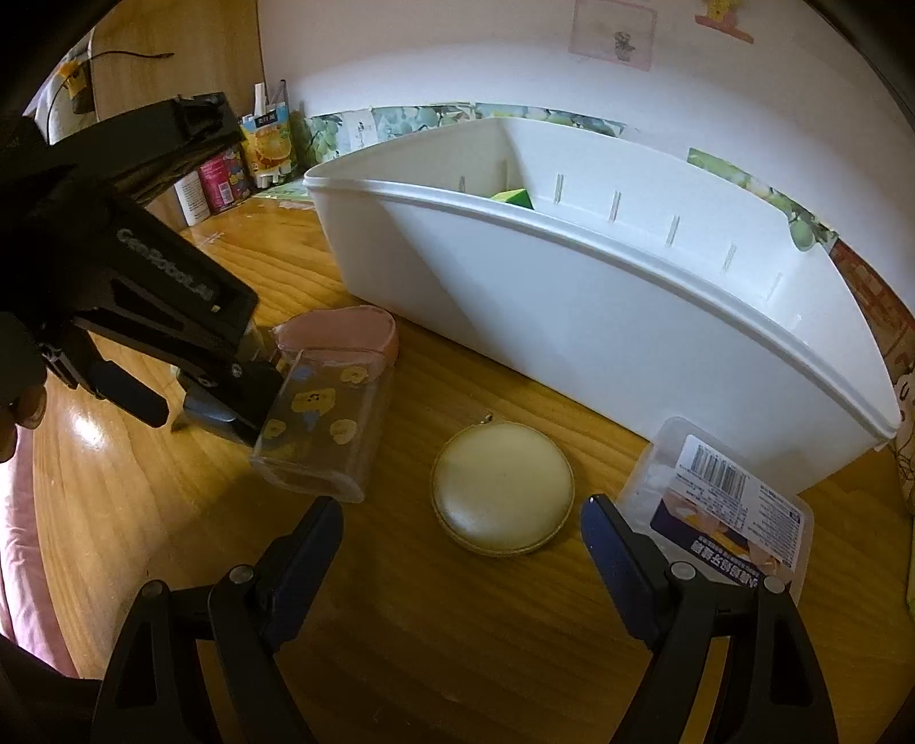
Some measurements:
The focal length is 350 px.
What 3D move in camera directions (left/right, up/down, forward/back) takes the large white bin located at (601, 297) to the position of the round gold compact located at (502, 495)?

left: 3.3 centimeters / down: 6.8 centimeters / forward: 1.2 centimeters

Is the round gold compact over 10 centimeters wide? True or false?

false

